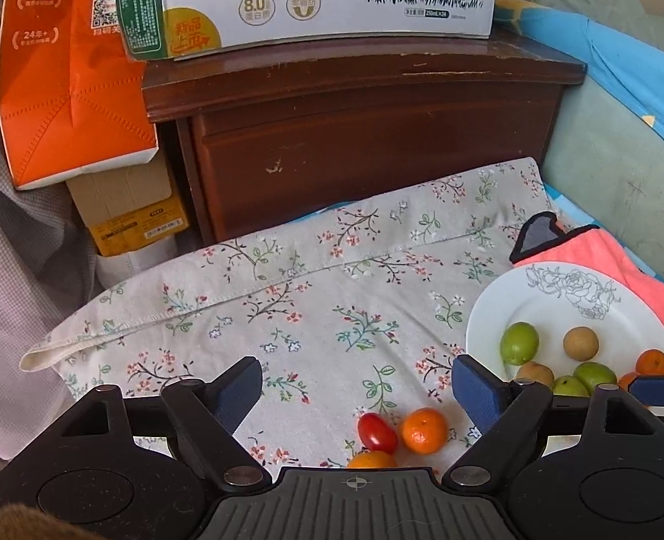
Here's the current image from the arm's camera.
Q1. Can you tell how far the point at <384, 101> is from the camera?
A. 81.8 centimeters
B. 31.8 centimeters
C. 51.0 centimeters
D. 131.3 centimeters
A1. B.

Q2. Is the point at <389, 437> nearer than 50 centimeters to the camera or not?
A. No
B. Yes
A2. B.

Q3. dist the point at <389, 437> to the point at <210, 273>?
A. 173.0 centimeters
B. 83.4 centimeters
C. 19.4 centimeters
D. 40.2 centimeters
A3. C.

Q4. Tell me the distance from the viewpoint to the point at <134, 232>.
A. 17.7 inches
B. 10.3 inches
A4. A.

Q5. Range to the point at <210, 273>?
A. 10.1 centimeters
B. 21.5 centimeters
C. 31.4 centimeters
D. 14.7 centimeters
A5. C.

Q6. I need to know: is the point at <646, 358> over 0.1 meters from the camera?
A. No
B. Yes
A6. B.

